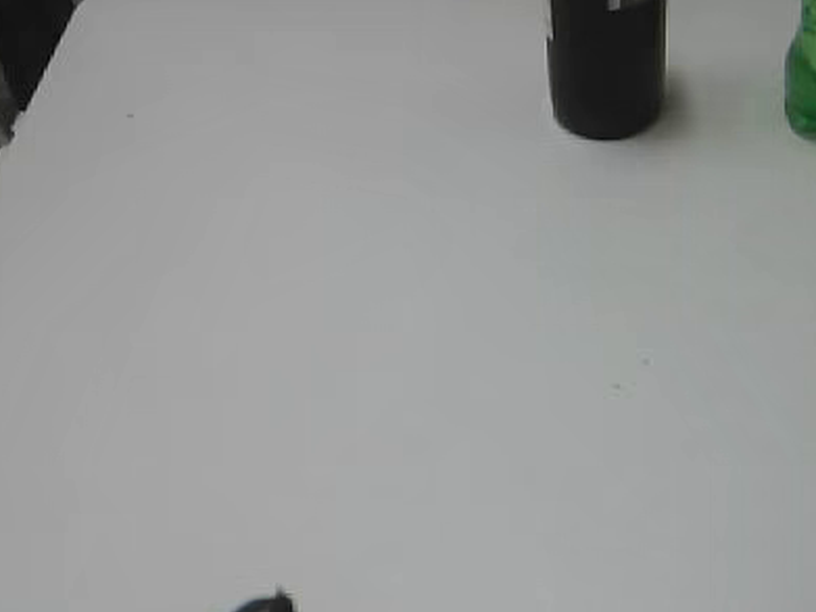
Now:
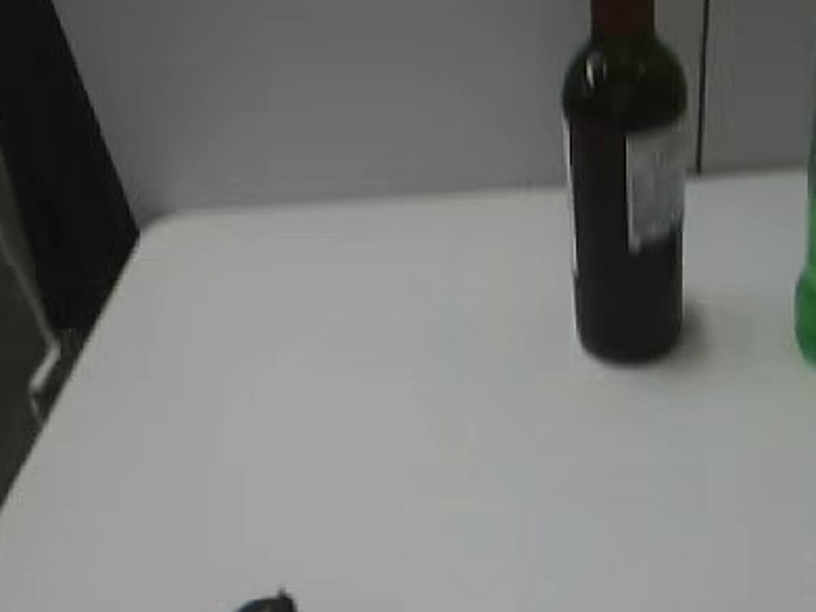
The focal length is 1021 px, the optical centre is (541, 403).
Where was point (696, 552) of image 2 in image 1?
[676, 338]
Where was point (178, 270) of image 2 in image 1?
[116, 46]
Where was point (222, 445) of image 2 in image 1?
[177, 235]
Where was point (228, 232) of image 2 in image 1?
[169, 3]
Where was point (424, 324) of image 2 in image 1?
[387, 103]
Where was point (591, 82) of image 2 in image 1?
out of view
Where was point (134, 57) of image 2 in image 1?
out of view
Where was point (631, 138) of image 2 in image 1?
out of view
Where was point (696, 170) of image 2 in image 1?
out of view
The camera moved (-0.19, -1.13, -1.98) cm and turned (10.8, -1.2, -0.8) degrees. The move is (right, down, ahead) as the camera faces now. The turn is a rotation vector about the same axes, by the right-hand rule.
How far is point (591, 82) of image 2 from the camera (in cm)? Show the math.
Match in image 1: out of view, so can't triangulate
Depth ~ 49.0 cm
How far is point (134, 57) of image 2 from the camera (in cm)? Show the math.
Match in image 1: out of view, so can't triangulate
Depth ~ 67.1 cm
